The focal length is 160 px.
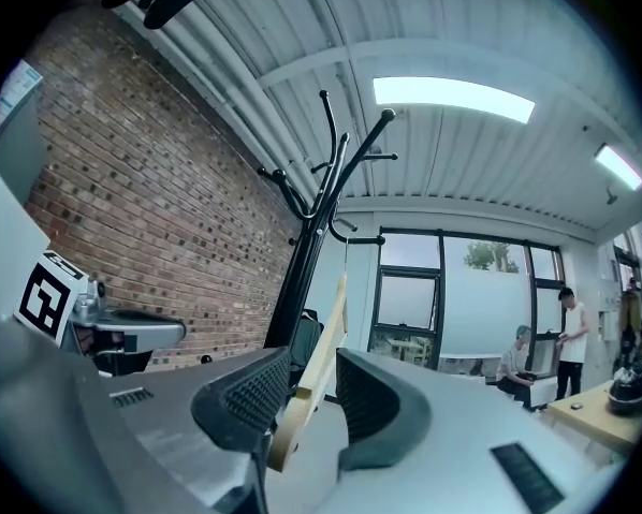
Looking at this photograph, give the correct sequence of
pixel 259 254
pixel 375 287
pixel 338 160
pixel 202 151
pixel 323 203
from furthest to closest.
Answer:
pixel 375 287 > pixel 259 254 > pixel 202 151 > pixel 338 160 > pixel 323 203

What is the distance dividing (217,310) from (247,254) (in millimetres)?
578

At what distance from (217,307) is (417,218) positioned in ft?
8.642

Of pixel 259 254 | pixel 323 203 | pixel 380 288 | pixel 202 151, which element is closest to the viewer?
pixel 323 203

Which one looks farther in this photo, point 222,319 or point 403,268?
point 403,268

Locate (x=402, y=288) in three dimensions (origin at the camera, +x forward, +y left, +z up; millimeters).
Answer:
(2132, -1143, -430)

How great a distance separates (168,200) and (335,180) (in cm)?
110.5

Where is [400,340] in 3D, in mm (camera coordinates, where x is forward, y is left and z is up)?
(2008, -1142, -1173)

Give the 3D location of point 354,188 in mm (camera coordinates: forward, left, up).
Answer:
(2219, -487, 986)

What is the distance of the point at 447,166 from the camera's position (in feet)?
4.878

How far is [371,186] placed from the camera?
2.102 m

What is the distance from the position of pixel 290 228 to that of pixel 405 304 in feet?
6.217

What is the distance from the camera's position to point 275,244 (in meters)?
1.851

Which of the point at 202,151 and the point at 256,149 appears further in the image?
the point at 256,149

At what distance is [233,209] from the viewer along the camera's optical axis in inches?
49.88

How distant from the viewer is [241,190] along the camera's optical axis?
4.311ft

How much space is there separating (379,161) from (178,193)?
195.9cm

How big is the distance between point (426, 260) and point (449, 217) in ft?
2.381

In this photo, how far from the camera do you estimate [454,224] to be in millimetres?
1968

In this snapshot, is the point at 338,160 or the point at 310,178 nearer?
the point at 338,160

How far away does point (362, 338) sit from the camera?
1.841 m

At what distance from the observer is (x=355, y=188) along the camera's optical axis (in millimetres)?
2216

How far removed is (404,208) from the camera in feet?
6.891
